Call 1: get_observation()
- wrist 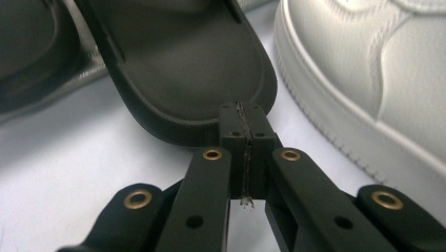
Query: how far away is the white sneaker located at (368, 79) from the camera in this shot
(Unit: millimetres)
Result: about 103mm
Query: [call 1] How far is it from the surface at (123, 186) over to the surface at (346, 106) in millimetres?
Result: about 124mm
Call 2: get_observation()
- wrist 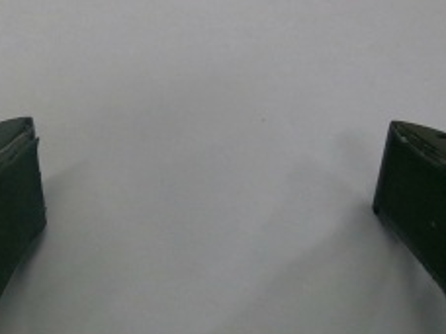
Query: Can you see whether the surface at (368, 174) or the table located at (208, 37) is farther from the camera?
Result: the table located at (208, 37)
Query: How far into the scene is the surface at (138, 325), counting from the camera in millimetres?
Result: about 88mm
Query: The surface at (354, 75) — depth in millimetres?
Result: about 134mm
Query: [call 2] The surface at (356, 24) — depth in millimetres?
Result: about 147mm
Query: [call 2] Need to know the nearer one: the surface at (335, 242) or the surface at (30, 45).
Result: the surface at (335, 242)
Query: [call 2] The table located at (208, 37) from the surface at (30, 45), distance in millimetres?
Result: about 56mm
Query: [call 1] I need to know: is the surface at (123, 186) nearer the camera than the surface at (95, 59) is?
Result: yes
